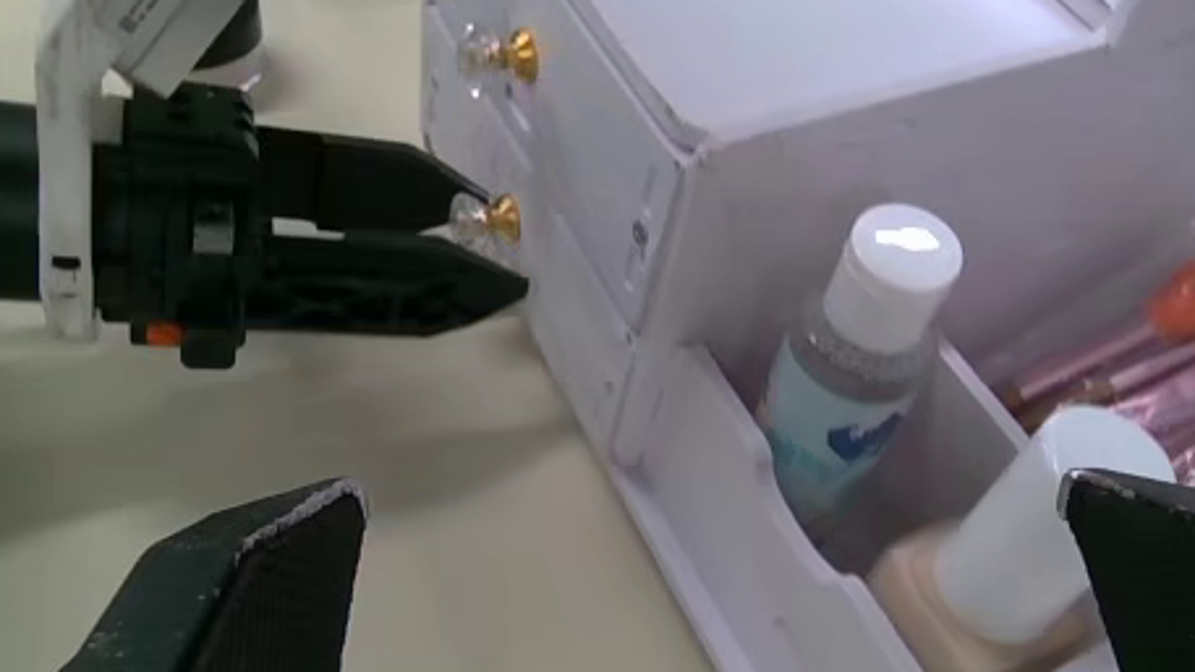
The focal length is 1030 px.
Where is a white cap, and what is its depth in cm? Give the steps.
Position in the image: (900, 265)
Endpoints: (858, 346), (925, 212)
Span in pixels = √((925 − 858)² + (346 − 212)²) = 150 px
Physical span ≈ 2.9 cm
Depth = focal length × physical span ÷ span in pixels = 1030 × 2.9 ÷ 150 = 19.9 cm
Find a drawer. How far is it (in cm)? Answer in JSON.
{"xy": [581, 124], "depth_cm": 24.3}
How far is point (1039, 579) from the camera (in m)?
0.181
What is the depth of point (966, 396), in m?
0.228
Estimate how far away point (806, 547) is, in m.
0.226
